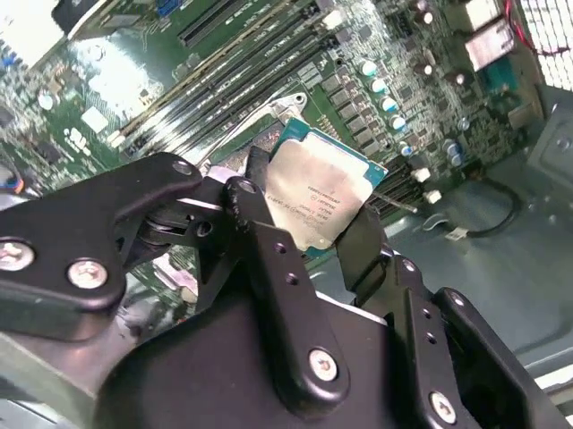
From where the picture was taken, the point at x=187, y=242 is about 10 cm away.
From the viewpoint of this photo, the point at x=500, y=168 is 24 cm away.
In camera coordinates, the point at x=225, y=91 has a depth of 22 cm.
